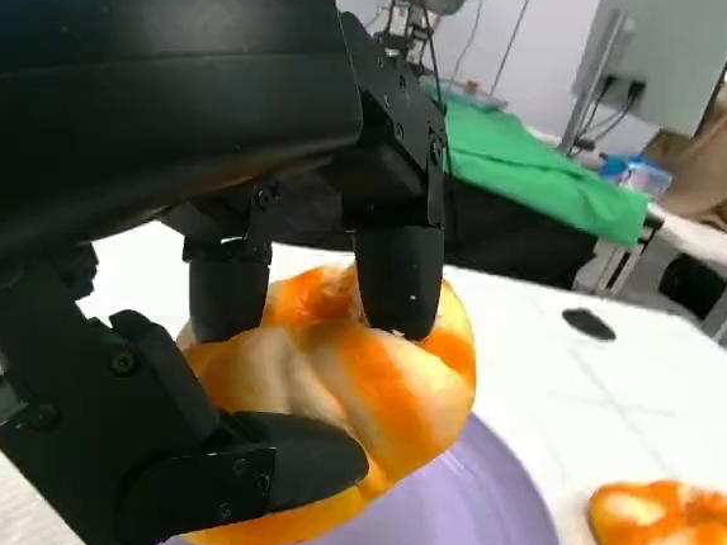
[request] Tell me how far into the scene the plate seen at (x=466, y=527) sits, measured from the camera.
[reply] ~0.241 metres
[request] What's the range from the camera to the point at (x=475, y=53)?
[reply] ~1.934 metres
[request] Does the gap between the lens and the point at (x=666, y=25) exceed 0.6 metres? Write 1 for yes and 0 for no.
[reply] 1
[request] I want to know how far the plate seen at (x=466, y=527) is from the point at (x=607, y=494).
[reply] ~0.082 metres
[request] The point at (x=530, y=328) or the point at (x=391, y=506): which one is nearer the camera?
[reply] The point at (x=391, y=506)
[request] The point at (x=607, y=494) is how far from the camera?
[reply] ~0.260 metres
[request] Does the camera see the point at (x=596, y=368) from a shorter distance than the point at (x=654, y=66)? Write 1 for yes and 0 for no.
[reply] 1
